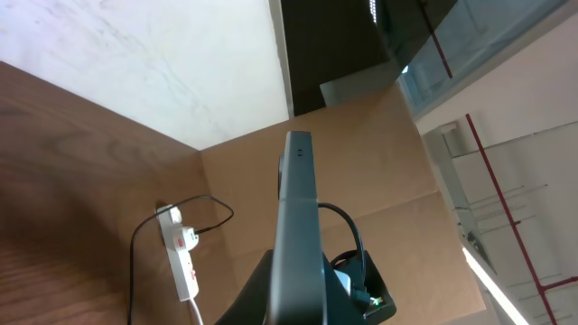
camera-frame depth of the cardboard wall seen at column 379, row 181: 1026 mm
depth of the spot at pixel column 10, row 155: 346 mm
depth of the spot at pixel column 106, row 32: 396 mm
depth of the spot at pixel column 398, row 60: 902 mm
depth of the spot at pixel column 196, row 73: 572 mm
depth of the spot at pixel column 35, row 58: 396 mm
